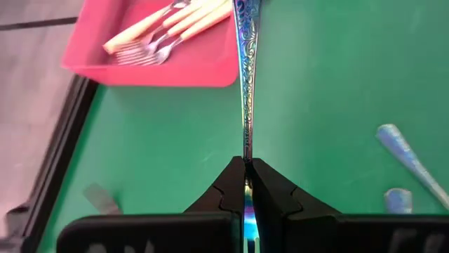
Looking through the camera, point (303, 147) is about 0.25 m away.
Seen from the camera, point (108, 93) lies further off than point (248, 116) by about 0.27 m.
Taking depth into account, point (108, 93) and point (212, 174) are 0.23 m apart.
Between point (22, 151) and the pink bin at (203, 67), the nearer to the camera turns out to be the pink bin at (203, 67).
Of point (259, 190) and point (212, 174), nearest the camera position is point (259, 190).
Point (248, 116) lies at a distance from the pink bin at (203, 67) of about 0.16 m.
